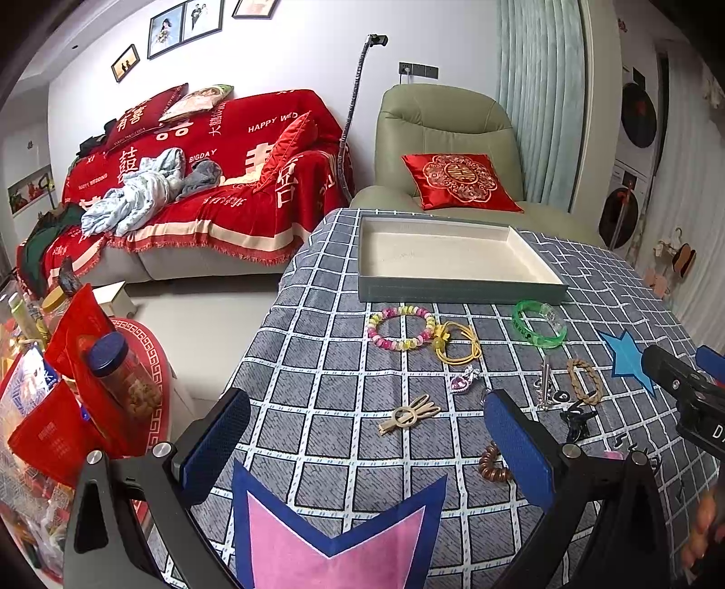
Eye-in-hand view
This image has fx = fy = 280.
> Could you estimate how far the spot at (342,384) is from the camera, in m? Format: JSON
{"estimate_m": 0.242}
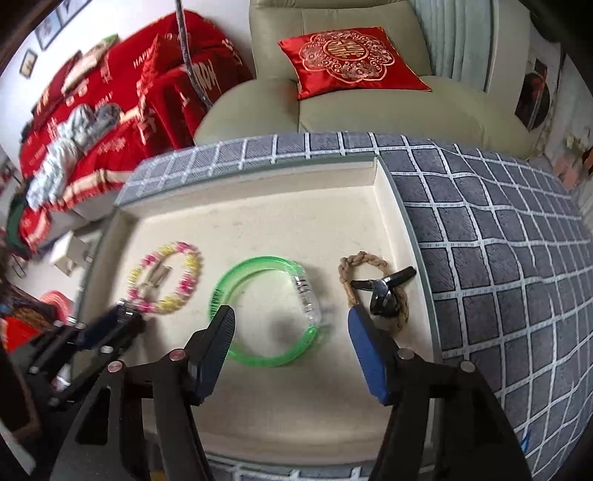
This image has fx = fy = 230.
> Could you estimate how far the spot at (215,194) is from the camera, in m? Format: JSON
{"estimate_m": 0.207}
